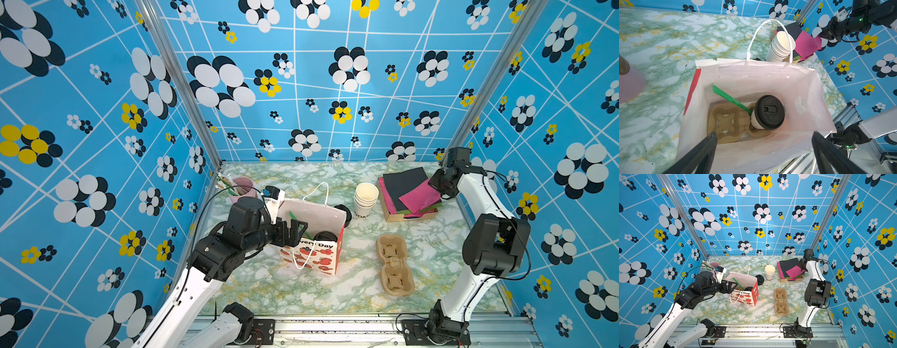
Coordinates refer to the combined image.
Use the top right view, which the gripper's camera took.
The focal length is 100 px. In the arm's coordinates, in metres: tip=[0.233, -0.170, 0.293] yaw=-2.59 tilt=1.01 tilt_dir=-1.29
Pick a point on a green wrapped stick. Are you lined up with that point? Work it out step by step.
Green wrapped stick: at (730, 99)
Going straight down, the gripper lands at: (731, 136)
Gap right in the picture: about -0.026 m
Gap up in the picture: about 0.070 m
Picture right, in the arm's axes = (cos(yaw), sin(yaw)) = (cos(-2.59), sin(-2.59)) = (-0.852, -0.524)
Picture up, in the arm's axes = (-sin(yaw), cos(yaw)) = (0.524, -0.852)
Move = gap right * picture right + gap up * picture up = -0.026 * (-0.852, -0.524) + 0.070 * (0.524, -0.852) = (0.059, -0.046) m
New position = tip + move = (0.233, -0.170) + (0.059, -0.046) = (0.292, -0.216) m
Length of the move = sqrt(0.059^2 + (-0.046)^2) = 0.075 m
Lined up (within 0.02 m)? 0.075 >= 0.02, so no
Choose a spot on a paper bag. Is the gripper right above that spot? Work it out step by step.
Paper bag: at (769, 84)
Going straight down, the gripper lands at: (731, 136)
Gap right in the picture: about 0.061 m
Gap up in the picture: about 0.110 m
Picture right, in the arm's axes = (cos(yaw), sin(yaw)) = (cos(-2.59), sin(-2.59)) = (-0.852, -0.524)
Picture up, in the arm's axes = (-sin(yaw), cos(yaw)) = (0.524, -0.852)
Move = gap right * picture right + gap up * picture up = 0.061 * (-0.852, -0.524) + 0.110 * (0.524, -0.852) = (0.006, -0.126) m
New position = tip + move = (0.233, -0.170) + (0.006, -0.126) = (0.239, -0.296) m
Length of the move = sqrt(0.006^2 + (-0.126)^2) = 0.126 m
Lined up (within 0.02 m)? 0.126 >= 0.02, so no
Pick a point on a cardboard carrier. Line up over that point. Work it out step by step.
Cardboard carrier: at (727, 122)
Going straight down, the gripper lands at: (731, 136)
Gap right in the picture: about -0.015 m
Gap up in the picture: about 0.040 m
Picture right, in the arm's axes = (cos(yaw), sin(yaw)) = (cos(-2.59), sin(-2.59)) = (-0.852, -0.524)
Picture up, in the arm's axes = (-sin(yaw), cos(yaw)) = (0.524, -0.852)
Move = gap right * picture right + gap up * picture up = -0.015 * (-0.852, -0.524) + 0.040 * (0.524, -0.852) = (0.034, -0.026) m
New position = tip + move = (0.233, -0.170) + (0.034, -0.026) = (0.267, -0.196) m
Length of the move = sqrt(0.034^2 + (-0.026)^2) = 0.043 m
Lined up to begin with (within 0.02 m)? 0.043 >= 0.02, so no
